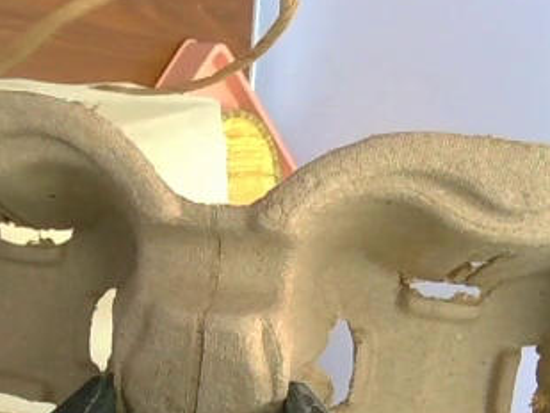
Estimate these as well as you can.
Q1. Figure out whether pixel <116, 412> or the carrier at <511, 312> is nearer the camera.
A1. pixel <116, 412>

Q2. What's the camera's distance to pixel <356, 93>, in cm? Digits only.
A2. 81.9

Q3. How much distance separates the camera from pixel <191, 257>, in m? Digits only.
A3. 0.129

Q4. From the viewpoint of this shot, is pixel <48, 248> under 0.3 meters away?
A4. yep

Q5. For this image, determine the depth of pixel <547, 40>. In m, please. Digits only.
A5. 0.711

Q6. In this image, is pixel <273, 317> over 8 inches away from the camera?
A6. nope

